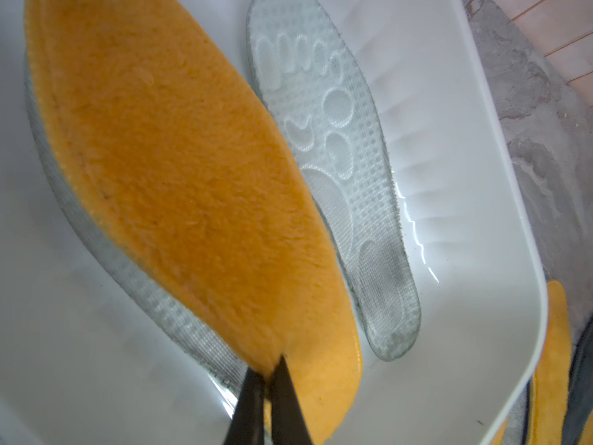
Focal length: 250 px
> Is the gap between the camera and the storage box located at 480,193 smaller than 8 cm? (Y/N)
N
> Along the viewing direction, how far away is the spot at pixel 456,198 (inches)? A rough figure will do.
8 in
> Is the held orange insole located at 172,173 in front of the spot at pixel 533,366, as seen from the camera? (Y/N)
Y
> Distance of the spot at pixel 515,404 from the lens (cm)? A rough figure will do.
31 cm
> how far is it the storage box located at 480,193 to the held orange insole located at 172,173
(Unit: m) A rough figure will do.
0.19 m
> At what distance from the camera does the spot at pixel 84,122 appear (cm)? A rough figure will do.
6 cm
